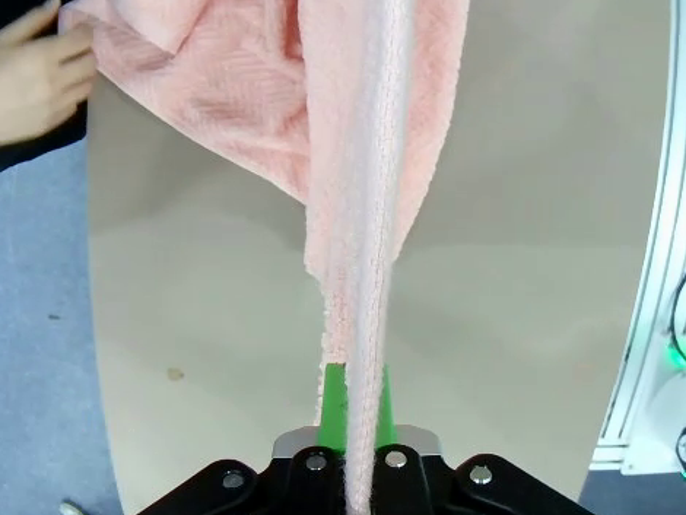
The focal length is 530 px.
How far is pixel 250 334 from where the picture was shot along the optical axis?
551mm

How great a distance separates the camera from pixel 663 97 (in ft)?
1.49

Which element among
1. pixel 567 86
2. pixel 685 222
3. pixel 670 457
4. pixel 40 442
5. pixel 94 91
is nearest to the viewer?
pixel 567 86

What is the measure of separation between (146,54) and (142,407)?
0.40 meters

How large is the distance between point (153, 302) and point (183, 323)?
0.04 meters

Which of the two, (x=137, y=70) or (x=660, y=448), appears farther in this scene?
(x=660, y=448)

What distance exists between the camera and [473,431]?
0.56 m

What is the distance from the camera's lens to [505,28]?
0.46m

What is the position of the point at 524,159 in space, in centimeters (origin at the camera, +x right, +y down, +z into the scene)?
(17.5, -9.4, 48.5)

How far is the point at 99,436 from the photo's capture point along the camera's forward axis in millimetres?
1669

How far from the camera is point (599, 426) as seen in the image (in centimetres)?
54.8

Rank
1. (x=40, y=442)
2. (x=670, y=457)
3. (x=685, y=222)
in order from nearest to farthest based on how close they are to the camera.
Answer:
(x=685, y=222) < (x=670, y=457) < (x=40, y=442)

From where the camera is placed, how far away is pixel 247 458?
59.4 cm

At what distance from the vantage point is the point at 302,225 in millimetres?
519

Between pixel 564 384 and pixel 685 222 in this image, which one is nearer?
pixel 564 384

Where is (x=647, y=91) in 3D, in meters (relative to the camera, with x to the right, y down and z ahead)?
(0.306, -0.168, 0.455)

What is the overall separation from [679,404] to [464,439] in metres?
0.34

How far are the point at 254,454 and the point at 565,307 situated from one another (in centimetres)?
38.9

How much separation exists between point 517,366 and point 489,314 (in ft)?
0.23

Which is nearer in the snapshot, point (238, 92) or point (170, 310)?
point (238, 92)

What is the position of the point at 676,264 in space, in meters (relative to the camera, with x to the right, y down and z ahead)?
(0.460, 0.011, 0.633)

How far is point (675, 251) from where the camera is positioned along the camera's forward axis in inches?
24.74

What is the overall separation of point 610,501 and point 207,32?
6.282 feet
